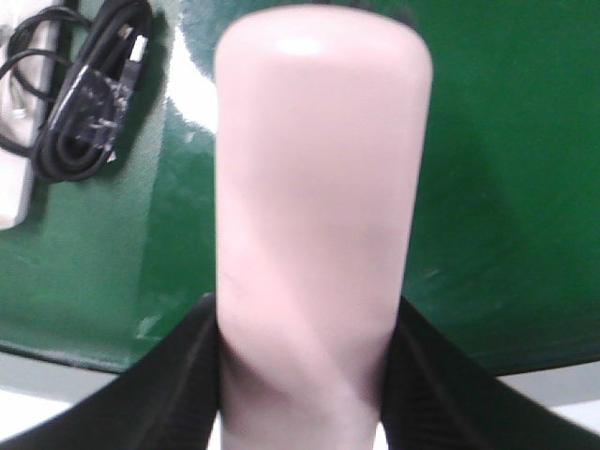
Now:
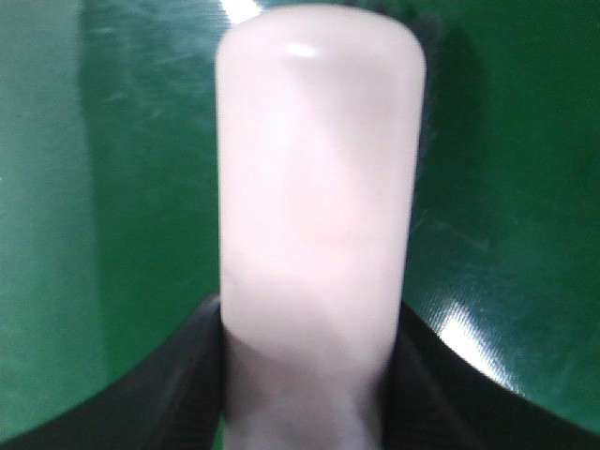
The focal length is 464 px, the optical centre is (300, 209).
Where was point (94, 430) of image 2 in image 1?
on the gripper
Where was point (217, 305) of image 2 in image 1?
on the gripper
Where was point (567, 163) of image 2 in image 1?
[470, 16]
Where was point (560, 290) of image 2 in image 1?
[467, 99]
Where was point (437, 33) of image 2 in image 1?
out of view
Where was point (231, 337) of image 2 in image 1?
moved
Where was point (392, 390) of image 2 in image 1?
on the gripper
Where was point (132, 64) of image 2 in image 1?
out of view
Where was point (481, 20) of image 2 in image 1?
out of view
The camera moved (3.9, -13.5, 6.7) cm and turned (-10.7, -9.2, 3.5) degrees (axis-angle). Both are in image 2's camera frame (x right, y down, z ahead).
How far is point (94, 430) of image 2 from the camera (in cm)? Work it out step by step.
Same point in image 1: it moves with the camera, so can't triangulate
Estimated depth ≈ 6.2 cm
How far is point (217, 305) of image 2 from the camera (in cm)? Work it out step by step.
Same point in image 1: it moves with the camera, so can't triangulate
Estimated depth ≈ 10.7 cm
